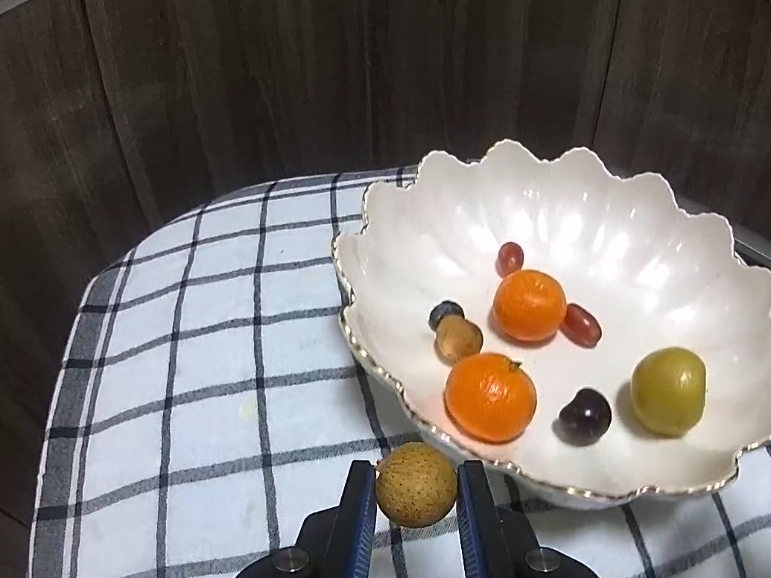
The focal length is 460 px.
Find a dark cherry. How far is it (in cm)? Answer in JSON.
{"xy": [585, 415], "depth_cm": 22.4}
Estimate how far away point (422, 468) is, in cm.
11.4
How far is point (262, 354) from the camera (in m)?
0.278
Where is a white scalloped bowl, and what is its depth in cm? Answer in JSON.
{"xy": [608, 224], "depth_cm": 32.9}
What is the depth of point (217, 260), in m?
0.336
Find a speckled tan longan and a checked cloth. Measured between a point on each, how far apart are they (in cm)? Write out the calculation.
Speckled tan longan: at (418, 485), depth: about 11.1 cm
Checked cloth: at (213, 373), depth: about 26.7 cm
Difference in the image plane: about 12.9 cm
Depth difference = 26.7 - 11.1 = 15.6 cm
Straight-line distance = sqrt(difference in the image plane^2 + depth difference^2) = sqrt(12.9^2 + 15.6^2) = 20.2 cm
